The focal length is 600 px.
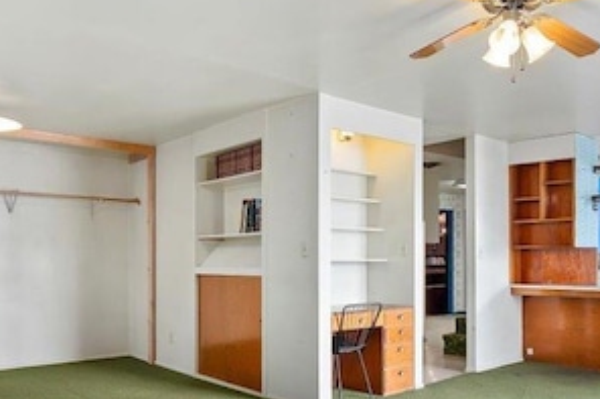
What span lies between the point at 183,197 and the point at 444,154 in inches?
124

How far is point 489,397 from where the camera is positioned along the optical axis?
4.87 meters

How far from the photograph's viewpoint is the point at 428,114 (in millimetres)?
5615

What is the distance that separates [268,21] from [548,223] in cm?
450

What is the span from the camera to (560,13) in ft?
10.5

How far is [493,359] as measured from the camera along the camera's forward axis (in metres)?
6.20

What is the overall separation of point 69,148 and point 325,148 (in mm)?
3794

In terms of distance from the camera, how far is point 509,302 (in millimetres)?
6541

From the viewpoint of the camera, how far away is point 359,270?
19.6ft

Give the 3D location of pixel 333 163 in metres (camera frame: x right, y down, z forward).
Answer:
(0.34, -0.33, 5.79)

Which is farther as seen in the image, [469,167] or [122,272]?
[122,272]

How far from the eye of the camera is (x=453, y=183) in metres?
9.09

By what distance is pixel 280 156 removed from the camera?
17.2 feet

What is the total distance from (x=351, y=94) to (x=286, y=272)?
1.56m

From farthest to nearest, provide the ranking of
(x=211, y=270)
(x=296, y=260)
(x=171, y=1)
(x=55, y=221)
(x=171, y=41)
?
(x=55, y=221), (x=211, y=270), (x=296, y=260), (x=171, y=41), (x=171, y=1)

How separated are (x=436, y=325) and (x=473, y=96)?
5797mm

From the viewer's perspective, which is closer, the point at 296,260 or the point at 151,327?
the point at 296,260

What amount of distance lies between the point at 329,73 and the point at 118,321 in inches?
183

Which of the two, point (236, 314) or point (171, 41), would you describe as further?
point (236, 314)

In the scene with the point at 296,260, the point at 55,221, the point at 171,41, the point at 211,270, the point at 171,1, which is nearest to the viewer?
the point at 171,1

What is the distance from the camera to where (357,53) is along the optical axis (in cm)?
397

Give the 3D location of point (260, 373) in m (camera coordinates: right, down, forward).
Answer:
(-0.33, 1.55, 5.30)

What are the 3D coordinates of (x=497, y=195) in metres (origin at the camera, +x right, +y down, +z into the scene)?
(2.24, -0.04, 6.62)
